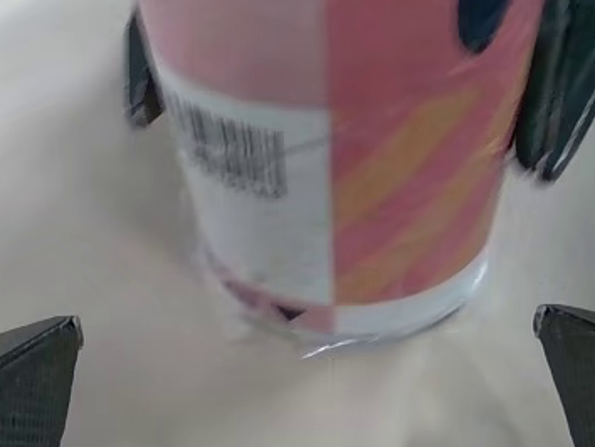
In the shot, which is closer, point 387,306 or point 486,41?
point 486,41

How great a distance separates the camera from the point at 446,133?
0.312 feet

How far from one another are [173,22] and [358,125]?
2.8cm

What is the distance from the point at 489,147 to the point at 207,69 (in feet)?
0.145

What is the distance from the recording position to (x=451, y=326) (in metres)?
0.132

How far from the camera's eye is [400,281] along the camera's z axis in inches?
4.65

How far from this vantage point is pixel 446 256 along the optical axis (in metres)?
0.118

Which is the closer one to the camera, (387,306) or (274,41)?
(274,41)

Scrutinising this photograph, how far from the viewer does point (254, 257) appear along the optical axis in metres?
0.116

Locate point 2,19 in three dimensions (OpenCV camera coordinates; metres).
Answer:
(-0.112, -0.078, 0.254)

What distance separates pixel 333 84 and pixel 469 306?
0.068m

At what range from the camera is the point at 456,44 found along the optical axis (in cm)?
8.4

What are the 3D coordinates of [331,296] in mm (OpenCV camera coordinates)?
(6, 13, 119)

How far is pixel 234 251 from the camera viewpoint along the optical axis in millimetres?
118

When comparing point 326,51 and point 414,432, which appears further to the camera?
point 414,432

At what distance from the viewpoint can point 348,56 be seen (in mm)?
82

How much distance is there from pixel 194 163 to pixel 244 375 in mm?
44

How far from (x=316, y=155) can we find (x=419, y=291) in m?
0.041

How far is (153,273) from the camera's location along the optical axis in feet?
0.481

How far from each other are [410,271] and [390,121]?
0.035 metres

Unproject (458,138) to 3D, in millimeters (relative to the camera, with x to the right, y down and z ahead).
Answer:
(23, -12, 97)
